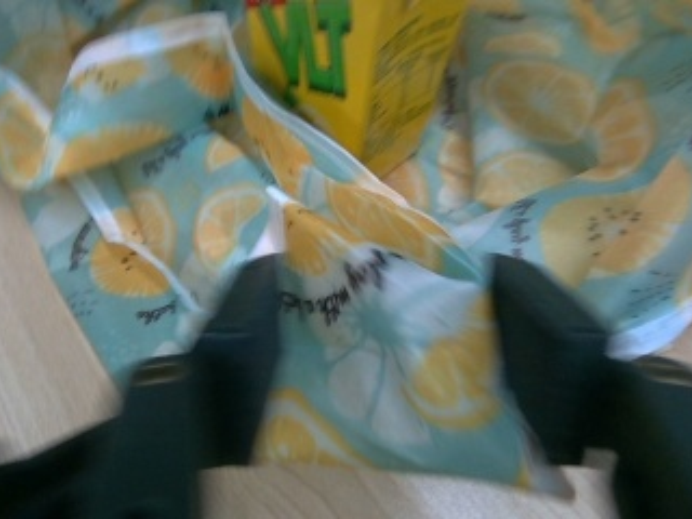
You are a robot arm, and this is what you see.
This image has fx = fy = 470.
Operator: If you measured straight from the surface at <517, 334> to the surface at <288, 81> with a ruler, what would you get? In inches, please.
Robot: Around 5.0 in.
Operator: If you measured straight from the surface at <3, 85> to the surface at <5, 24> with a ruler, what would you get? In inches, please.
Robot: Around 0.9 in.
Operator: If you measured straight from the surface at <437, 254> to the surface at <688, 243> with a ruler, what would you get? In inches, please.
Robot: Around 2.9 in.
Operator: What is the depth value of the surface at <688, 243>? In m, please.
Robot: I'd say 0.121 m.
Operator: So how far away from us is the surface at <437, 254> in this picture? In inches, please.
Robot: It's 3.9 in away.
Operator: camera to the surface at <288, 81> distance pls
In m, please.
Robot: I'd estimate 0.170 m.
